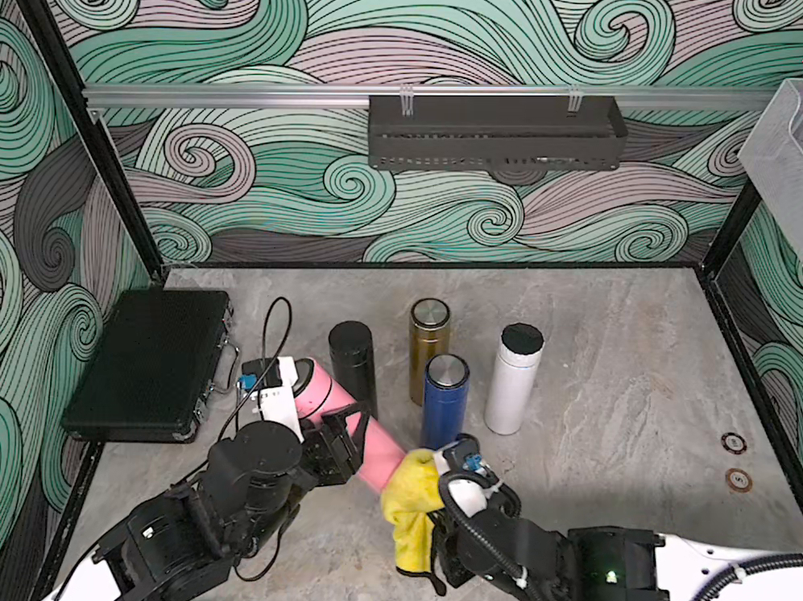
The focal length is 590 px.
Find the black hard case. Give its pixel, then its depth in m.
(148, 337), 1.053 m
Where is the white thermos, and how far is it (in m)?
(521, 347), 0.830 m
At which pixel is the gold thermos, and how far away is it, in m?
(430, 321), 0.866 m
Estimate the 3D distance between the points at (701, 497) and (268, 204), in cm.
93.1
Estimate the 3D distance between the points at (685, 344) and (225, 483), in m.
0.94
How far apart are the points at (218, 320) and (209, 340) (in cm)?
5.2
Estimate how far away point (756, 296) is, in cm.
113.2
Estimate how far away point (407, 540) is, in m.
0.70
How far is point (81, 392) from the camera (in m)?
0.97
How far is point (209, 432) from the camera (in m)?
0.99
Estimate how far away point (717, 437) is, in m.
0.98
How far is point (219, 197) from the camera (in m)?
1.16
